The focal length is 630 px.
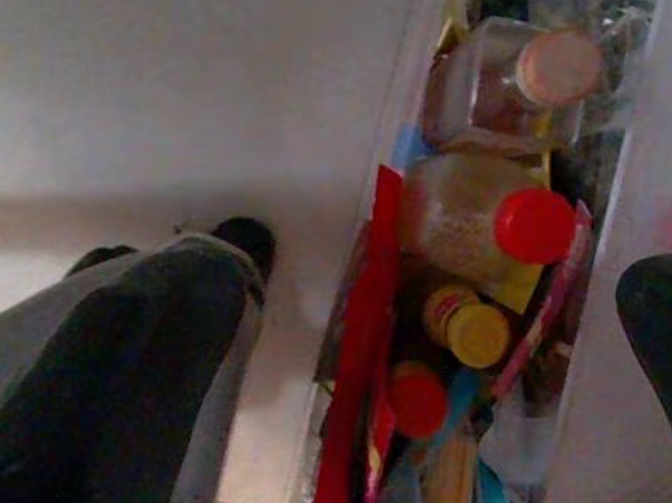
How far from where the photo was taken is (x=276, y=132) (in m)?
0.605

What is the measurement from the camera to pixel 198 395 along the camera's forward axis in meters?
0.082

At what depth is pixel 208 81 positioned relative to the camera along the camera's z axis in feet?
1.937

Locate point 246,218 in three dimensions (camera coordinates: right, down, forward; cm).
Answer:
(-8.6, -3.2, 61.8)

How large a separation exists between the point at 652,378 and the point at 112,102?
57.6 cm

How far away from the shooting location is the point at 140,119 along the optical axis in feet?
1.931

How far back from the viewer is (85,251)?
606mm

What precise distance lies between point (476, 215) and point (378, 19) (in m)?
0.324

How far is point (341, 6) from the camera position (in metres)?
0.585

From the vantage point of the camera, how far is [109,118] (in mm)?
585

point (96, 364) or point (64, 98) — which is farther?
point (64, 98)

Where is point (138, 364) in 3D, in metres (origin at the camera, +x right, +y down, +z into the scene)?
(-0.020, 0.012, 0.067)

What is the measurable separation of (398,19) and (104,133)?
0.975 ft

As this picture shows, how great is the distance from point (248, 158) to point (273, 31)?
123mm

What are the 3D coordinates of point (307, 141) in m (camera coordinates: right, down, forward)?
(-0.027, -0.108, 0.610)

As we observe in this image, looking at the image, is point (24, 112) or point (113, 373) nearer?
point (113, 373)

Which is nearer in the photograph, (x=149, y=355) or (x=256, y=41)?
(x=149, y=355)

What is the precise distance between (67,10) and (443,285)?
0.429 m

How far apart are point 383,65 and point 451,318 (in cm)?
33.5

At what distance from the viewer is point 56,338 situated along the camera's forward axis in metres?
0.067

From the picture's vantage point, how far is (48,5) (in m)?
0.563
